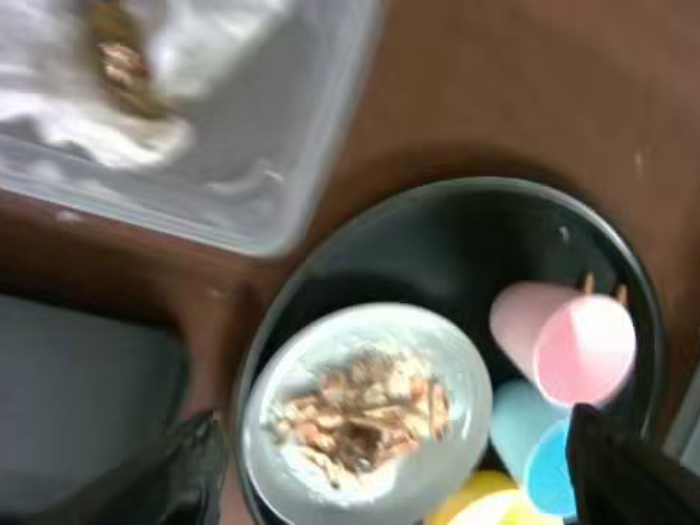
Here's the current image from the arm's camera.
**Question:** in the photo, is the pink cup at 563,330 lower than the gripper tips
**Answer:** no

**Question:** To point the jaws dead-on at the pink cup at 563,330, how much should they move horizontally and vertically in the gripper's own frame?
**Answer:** 10.4 cm right; 10.0 cm down

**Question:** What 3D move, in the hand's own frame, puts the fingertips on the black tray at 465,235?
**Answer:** 4.9 cm right; 6.9 cm down; 26.7 cm forward

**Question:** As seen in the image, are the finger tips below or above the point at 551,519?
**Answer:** above

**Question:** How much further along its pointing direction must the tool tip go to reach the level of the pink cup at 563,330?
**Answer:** around 18.4 cm

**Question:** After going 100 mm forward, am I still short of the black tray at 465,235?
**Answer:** yes

